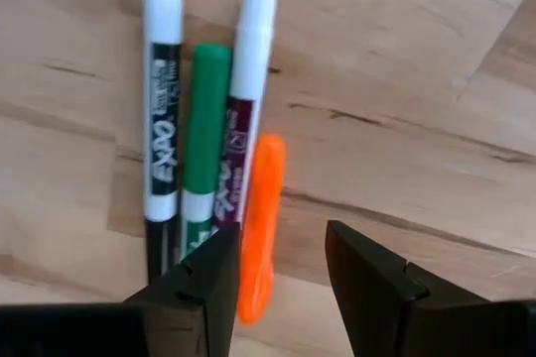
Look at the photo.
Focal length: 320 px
**Question:** What is the current distance between the fingertips and the orange marker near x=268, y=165, in centimeters?
**Answer:** 2.4

